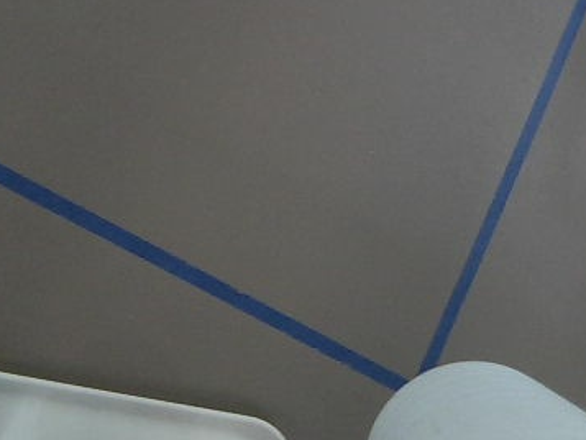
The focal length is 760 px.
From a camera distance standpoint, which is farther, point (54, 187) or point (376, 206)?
point (376, 206)

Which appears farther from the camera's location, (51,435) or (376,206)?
(376,206)

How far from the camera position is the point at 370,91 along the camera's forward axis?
1.619ft

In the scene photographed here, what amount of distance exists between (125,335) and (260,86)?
0.17m

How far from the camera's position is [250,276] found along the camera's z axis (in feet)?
1.50

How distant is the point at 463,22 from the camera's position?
519 mm

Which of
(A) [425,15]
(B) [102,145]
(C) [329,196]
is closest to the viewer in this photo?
(B) [102,145]

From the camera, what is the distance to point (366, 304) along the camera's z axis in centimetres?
47.9

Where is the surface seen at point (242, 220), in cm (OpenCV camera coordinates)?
(-3.0, 0.0, 45.9)

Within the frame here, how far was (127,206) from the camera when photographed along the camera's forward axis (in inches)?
17.29

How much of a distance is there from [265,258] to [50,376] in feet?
0.45

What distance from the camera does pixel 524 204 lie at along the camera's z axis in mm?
521

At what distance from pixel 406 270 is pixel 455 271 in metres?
0.04

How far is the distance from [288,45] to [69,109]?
5.47 inches

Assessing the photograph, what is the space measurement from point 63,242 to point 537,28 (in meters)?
0.35

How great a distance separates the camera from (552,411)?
0.17m

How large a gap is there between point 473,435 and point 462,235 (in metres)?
0.35

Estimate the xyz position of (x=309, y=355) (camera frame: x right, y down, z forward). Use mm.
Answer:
(10, 82, 464)

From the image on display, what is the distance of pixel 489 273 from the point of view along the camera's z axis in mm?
508

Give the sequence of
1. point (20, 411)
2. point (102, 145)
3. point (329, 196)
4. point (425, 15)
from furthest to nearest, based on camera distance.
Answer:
point (425, 15) → point (329, 196) → point (102, 145) → point (20, 411)

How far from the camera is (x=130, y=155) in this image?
17.41 inches

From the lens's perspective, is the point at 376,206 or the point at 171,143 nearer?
the point at 171,143

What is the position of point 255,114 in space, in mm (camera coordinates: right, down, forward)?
(-23, -65, 468)
